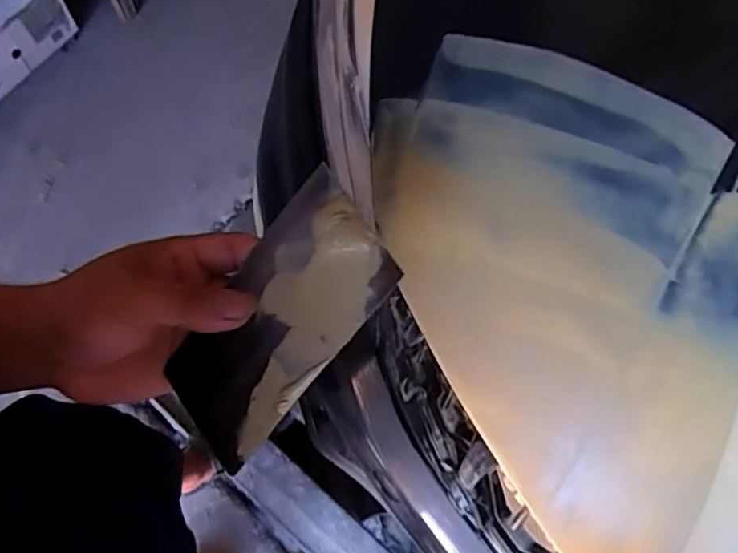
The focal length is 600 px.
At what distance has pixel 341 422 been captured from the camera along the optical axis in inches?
37.50

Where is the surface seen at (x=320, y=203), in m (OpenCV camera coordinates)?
(-0.023, -0.035, 0.284)

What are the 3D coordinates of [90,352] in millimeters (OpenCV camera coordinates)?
(-131, 36, 280)

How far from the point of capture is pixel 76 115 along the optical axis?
1.411m

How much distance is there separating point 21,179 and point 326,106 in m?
1.066

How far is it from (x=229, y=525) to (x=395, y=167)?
1059mm

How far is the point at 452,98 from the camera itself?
37.2 centimetres

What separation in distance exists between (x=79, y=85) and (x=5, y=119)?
0.180 metres

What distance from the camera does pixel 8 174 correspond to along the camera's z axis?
4.371 ft

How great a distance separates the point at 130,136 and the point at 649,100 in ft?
4.290

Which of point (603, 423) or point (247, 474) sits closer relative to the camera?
point (603, 423)

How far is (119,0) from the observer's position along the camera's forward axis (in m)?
1.354

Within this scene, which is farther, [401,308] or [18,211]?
[18,211]

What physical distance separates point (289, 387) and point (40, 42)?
1.394 meters

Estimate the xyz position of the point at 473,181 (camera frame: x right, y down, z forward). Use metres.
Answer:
(0.063, -0.057, 0.358)

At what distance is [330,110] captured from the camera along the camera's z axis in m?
0.561

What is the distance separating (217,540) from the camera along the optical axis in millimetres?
1201

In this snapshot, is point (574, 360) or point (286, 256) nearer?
point (286, 256)

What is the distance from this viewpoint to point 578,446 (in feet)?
1.134

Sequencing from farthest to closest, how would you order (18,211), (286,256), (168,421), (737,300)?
(18,211) → (168,421) → (737,300) → (286,256)

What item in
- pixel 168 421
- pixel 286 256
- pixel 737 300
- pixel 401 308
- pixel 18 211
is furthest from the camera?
pixel 18 211

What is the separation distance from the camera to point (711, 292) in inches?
12.79

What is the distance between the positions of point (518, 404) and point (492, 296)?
2.60 inches
